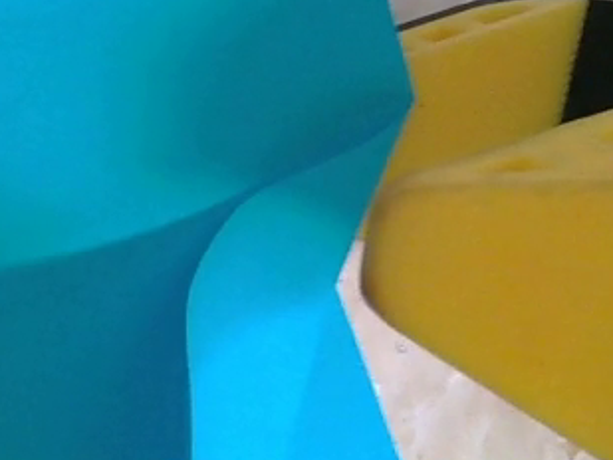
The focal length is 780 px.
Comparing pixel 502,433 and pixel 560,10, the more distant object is pixel 502,433.
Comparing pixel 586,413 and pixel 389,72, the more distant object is pixel 389,72.
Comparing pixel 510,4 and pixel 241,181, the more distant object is pixel 510,4.
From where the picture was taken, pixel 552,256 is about 7.8 cm away.
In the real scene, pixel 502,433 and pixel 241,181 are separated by 14.9 cm, point to point.
